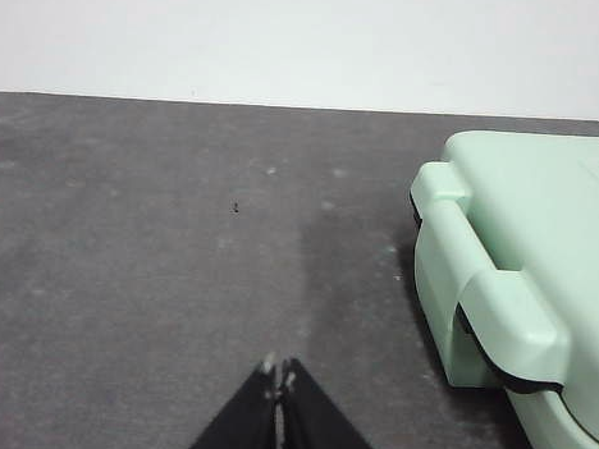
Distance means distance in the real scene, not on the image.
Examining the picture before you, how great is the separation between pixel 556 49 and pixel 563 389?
1.932ft

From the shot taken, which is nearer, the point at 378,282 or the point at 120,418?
the point at 120,418

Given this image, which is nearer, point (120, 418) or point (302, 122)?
point (120, 418)

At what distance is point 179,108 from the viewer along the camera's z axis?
681 mm

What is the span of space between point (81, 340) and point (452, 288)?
198 millimetres

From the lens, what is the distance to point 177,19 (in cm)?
66.1

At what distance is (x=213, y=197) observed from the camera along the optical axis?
478mm

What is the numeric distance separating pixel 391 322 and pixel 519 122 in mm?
458

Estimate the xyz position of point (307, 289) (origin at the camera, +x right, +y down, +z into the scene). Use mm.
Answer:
(5, 42, 371)

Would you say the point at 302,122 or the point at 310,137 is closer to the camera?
the point at 310,137

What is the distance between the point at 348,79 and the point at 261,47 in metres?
0.110

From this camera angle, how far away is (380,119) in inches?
27.02

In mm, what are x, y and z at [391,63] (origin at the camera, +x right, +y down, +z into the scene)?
(108, -191, 700)

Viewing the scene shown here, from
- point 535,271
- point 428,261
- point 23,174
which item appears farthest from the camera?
point 23,174

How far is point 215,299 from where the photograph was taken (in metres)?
0.354

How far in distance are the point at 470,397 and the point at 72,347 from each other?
0.689 feet

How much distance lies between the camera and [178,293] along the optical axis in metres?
0.357

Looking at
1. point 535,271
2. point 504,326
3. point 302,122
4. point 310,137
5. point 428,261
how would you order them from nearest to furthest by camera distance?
point 504,326, point 535,271, point 428,261, point 310,137, point 302,122

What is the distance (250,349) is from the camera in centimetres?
31.6

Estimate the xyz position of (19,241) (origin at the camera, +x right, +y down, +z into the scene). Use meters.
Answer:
(-0.193, 0.012, 0.397)

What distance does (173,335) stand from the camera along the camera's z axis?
32.2 cm

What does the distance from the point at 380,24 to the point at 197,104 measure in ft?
0.759

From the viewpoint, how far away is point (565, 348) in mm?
220
